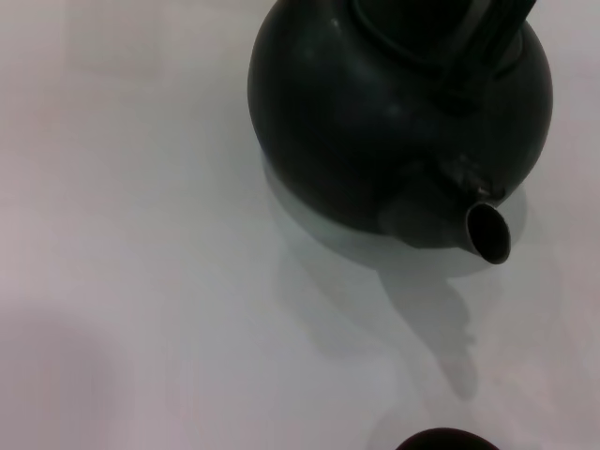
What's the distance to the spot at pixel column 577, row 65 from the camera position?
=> 367 mm
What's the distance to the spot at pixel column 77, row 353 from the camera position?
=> 202 mm
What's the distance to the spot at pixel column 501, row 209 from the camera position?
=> 285 mm
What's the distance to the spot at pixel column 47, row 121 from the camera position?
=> 255 mm
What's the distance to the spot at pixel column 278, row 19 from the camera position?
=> 220 mm
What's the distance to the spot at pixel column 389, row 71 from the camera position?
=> 191 mm
